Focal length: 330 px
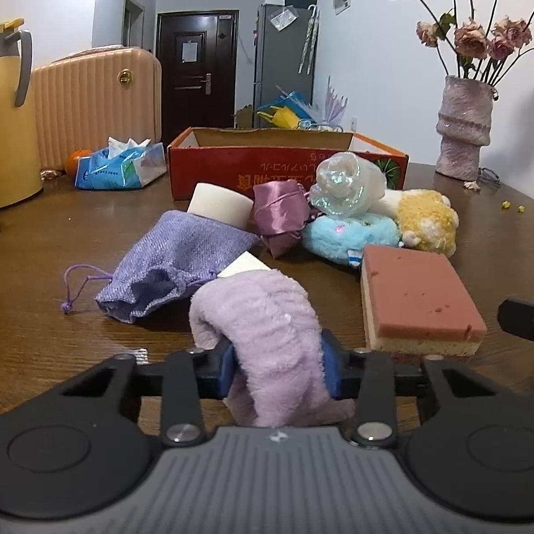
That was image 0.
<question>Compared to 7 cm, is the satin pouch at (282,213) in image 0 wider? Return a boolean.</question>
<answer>false</answer>
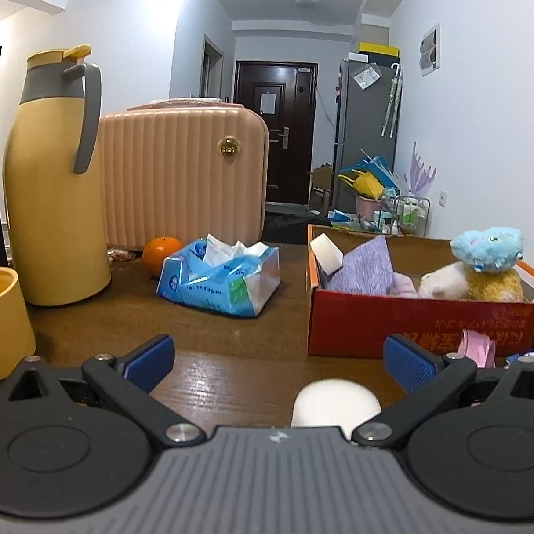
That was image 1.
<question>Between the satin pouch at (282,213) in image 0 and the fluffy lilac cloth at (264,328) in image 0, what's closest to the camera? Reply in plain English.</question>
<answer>Looking at the satin pouch at (282,213) in image 0 and the fluffy lilac cloth at (264,328) in image 0, the camera sits closer to the fluffy lilac cloth.</answer>
